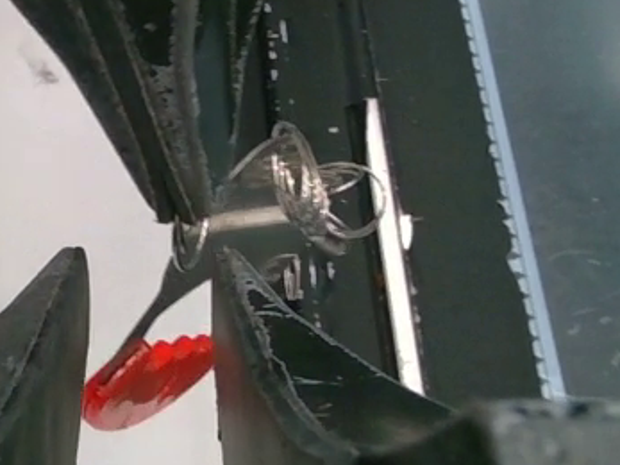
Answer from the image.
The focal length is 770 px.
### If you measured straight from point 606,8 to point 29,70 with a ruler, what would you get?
35.4 cm

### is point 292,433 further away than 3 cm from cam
Yes

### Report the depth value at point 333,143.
45.7 cm

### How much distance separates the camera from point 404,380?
42.4 cm

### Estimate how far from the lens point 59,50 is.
9.9 cm

